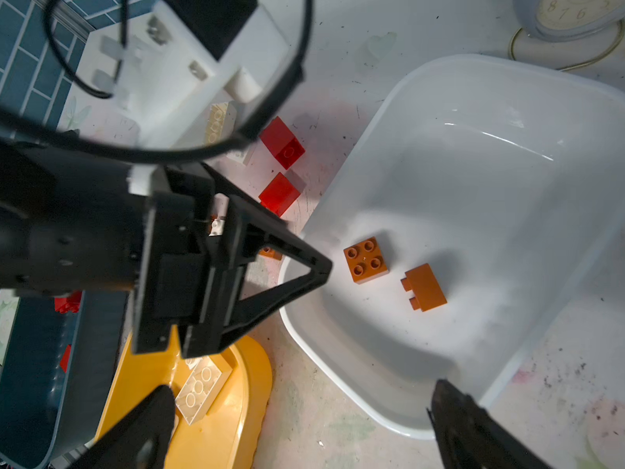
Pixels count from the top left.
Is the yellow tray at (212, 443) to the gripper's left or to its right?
Left

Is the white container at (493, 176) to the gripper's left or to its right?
Right

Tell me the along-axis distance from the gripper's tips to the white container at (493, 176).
Approx. 16.9 centimeters

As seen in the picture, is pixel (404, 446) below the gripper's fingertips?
Yes

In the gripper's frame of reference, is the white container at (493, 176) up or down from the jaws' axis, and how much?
Up 3.3 centimeters

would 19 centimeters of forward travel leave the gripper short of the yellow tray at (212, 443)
No

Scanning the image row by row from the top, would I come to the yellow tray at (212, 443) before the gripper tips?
No

